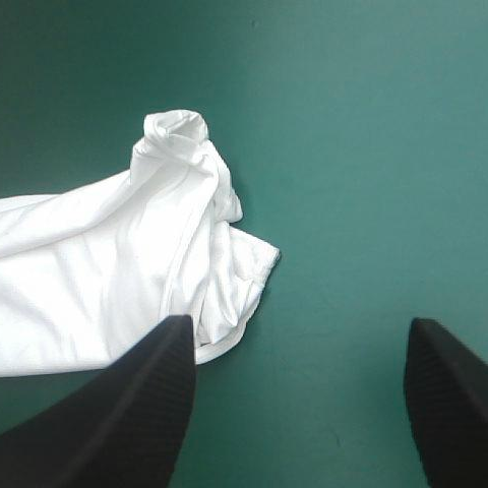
The horizontal direction the small knot at pixel [180, 133] must move in the image to reach the shirt at pixel [93, 273] is left.
For the small knot at pixel [180, 133] versus the shirt at pixel [93, 273] in the camera frame, the vertical direction is up.
